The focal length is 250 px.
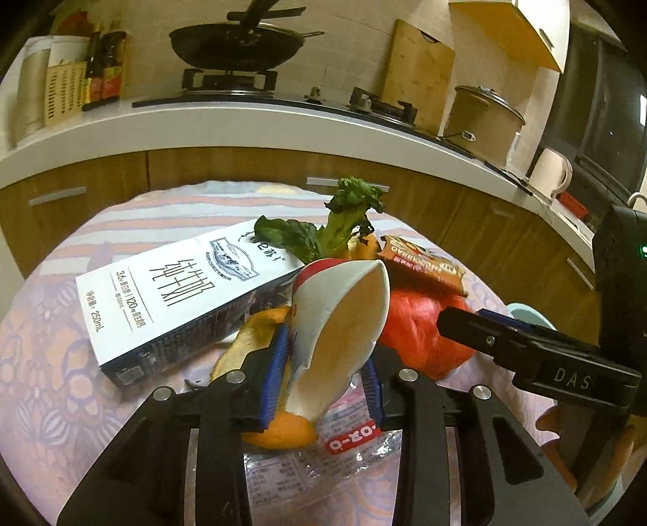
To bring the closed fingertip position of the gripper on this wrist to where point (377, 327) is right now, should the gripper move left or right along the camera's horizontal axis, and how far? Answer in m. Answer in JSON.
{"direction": "right", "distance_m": 0.020}

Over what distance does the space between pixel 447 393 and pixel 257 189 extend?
0.992 feet

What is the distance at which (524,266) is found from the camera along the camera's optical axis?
69.6 cm

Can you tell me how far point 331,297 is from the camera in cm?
8.5

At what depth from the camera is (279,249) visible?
16.0 cm

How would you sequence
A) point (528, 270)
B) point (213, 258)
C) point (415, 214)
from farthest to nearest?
point (528, 270), point (415, 214), point (213, 258)

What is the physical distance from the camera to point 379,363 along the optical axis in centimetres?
8.5

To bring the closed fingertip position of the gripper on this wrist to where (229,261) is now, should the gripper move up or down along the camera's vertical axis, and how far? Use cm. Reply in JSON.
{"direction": "up", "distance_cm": 3.9}

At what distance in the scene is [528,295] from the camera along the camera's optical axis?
682 mm

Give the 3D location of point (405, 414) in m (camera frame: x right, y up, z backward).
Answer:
(0.025, -0.045, -0.063)

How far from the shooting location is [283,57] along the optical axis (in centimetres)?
39.9

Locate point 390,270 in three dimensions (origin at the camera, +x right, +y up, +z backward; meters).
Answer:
(0.049, -0.002, -0.177)

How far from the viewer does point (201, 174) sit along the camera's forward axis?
0.957ft

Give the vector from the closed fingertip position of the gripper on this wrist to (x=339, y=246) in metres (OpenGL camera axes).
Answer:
(0.013, 0.052, -0.067)

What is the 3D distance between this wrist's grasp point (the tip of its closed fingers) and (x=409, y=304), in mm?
61

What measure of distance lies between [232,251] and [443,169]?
408 mm

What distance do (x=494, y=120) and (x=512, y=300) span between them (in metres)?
0.651

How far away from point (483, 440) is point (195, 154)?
14.27 inches

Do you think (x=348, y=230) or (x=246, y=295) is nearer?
(x=246, y=295)

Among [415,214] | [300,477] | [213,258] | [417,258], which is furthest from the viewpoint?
[415,214]

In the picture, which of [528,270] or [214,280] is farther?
[528,270]

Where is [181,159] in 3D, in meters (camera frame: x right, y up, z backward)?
(-0.187, 0.143, -0.266)

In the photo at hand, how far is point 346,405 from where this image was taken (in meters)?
0.138

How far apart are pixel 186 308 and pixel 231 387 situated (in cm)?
5.4

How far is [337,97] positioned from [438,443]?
97.9 cm

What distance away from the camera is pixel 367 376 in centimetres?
8.5
